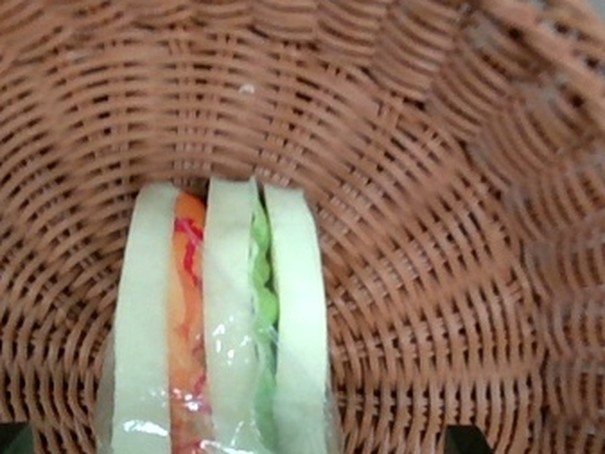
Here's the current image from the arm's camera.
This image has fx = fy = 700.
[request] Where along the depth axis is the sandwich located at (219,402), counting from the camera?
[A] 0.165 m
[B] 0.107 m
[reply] [A] 0.165 m
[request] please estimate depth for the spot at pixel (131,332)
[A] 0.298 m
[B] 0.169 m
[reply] [B] 0.169 m
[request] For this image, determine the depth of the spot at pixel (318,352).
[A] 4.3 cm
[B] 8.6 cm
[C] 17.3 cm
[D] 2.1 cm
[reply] [C] 17.3 cm
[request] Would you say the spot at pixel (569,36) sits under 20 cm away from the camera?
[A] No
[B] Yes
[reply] [B] Yes
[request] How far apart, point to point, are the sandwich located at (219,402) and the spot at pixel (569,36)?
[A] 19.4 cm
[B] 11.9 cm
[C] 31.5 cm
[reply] [B] 11.9 cm
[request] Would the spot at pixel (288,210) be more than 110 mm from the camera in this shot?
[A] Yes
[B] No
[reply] [A] Yes
